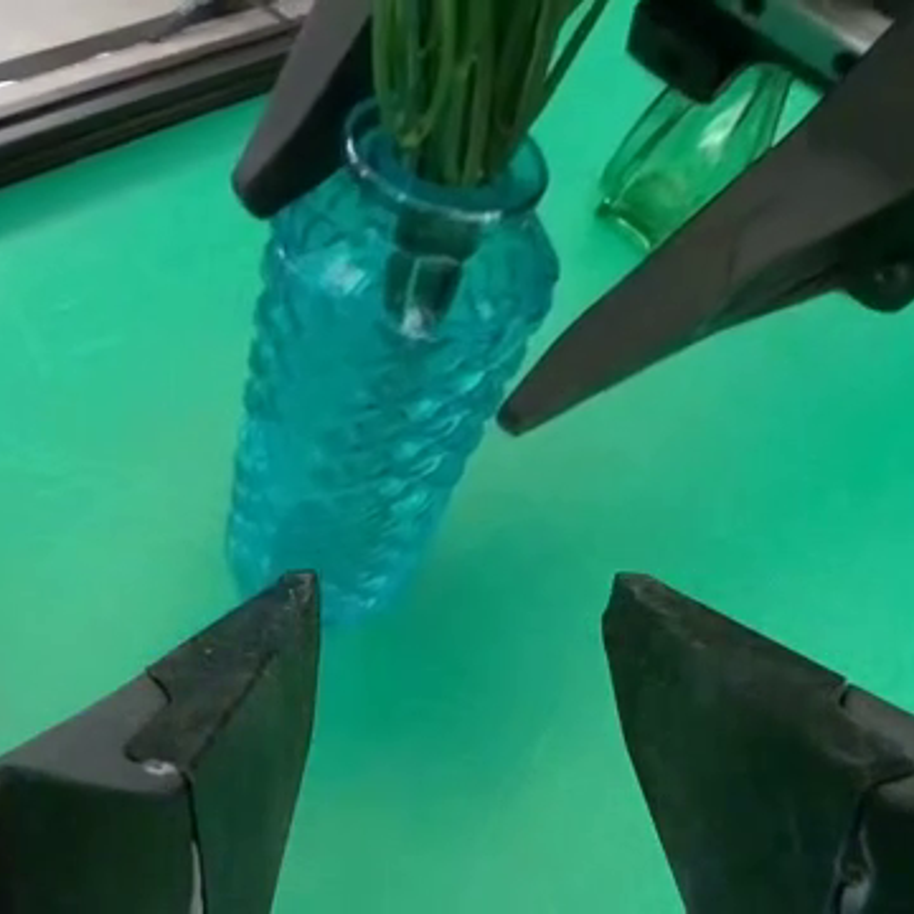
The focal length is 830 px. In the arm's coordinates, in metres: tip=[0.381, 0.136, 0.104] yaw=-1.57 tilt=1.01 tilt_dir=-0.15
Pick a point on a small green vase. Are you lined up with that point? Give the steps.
Small green vase: pixel (691, 148)
Where the gripper would land if lowered straight down: (308, 813)
Gap right in the image ≈ 0.138 m
Gap up in the image ≈ 0.252 m
Image right, in the arm's axes = (cos(yaw), sin(yaw)) = (cos(-1.57), sin(-1.57)) = (0.001, -1.000)
Image up, in the arm's axes = (-sin(yaw), cos(yaw)) = (1.000, 0.001)
Move = gap right × image right + gap up × image up = 0.138 × (0.001, -1.000) + 0.252 × (1.000, 0.001) = (0.252, -0.138) m
New position = tip + move = (0.381, 0.136) + (0.252, -0.138) = (0.633, -0.002) m
Length of the move = √(0.252² + (-0.138)²) = 0.287 m
Lined up (within 0.02 m)? 0.287 ≥ 0.02, so no
